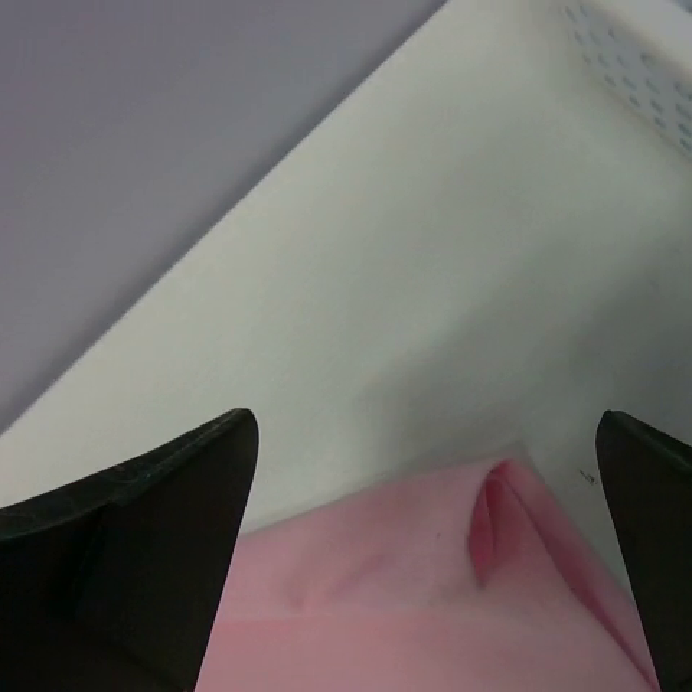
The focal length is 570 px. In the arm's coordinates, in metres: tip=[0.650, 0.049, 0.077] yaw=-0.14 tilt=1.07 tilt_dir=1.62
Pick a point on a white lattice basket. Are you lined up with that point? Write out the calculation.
White lattice basket: at (678, 58)
Spot straight below the gripper: (465, 422)
Offset right in the image ≈ 0.065 m
Offset up in the image ≈ 0.073 m
Image right, in the arm's axes = (cos(yaw), sin(yaw)) = (cos(-0.14), sin(-0.14)) = (0.990, -0.140)
Image up, in the arm's axes = (-sin(yaw), cos(yaw)) = (0.140, 0.990)
Move = offset right × image right + offset up × image up = 0.065 × (0.990, -0.140) + 0.073 × (0.140, 0.990) = (0.075, 0.063) m
Target = tip + move = (0.650, 0.049) + (0.075, 0.063) = (0.725, 0.112) m
Distance to move = √(0.075² + 0.063²) = 0.098 m
Lined up (within 0.02 m)? 0.098 ≥ 0.02, so no
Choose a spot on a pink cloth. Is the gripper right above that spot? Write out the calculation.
Pink cloth: at (450, 580)
Spot straight below the gripper: (465, 422)
Offset right in the image ≈ -0.007 m
Offset up in the image ≈ -0.053 m
Image right, in the arm's axes = (cos(yaw), sin(yaw)) = (cos(-0.14), sin(-0.14)) = (0.990, -0.140)
Image up, in the arm's axes = (-sin(yaw), cos(yaw)) = (0.140, 0.990)
Move = offset right × image right + offset up × image up = -0.007 × (0.990, -0.140) + (-0.053) × (0.140, 0.990) = (-0.014, -0.051) m
Target = tip + move = (0.650, 0.049) + (-0.014, -0.051) = (0.636, -0.002) m
Distance to move = √((-0.014)² + (-0.051)²) = 0.053 m
Lined up (within 0.02 m)? 0.053 ≥ 0.02, so no
